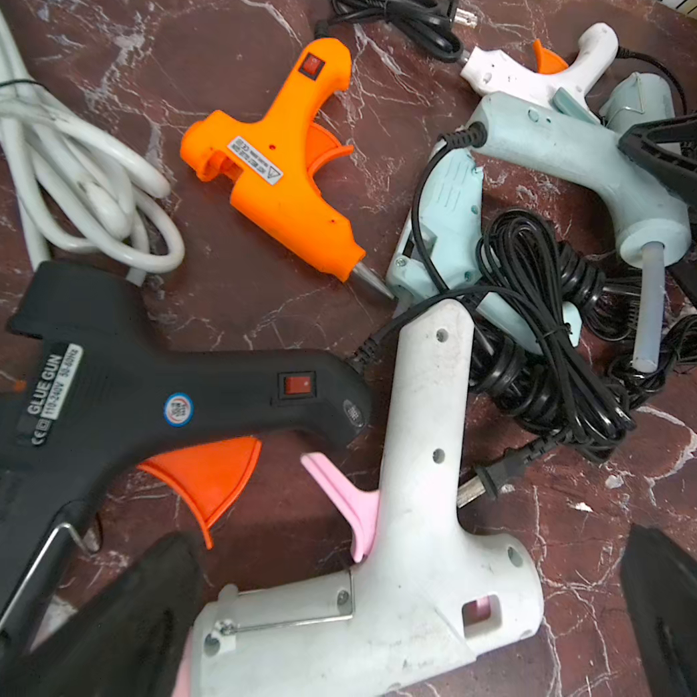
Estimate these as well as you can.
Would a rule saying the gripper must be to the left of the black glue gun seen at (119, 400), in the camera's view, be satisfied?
No
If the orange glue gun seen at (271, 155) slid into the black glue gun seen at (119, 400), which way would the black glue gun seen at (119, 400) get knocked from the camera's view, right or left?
Left
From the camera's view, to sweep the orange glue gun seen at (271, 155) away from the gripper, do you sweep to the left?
Yes
